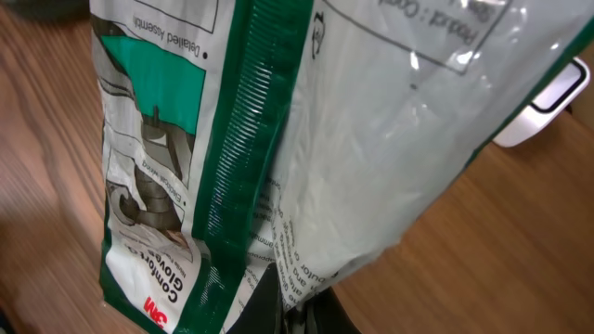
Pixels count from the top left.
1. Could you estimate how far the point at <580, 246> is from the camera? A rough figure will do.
approximately 40 centimetres
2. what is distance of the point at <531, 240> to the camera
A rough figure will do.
approximately 39 centimetres
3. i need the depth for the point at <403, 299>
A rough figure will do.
approximately 35 centimetres
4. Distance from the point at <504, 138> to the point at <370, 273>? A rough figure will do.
approximately 28 centimetres
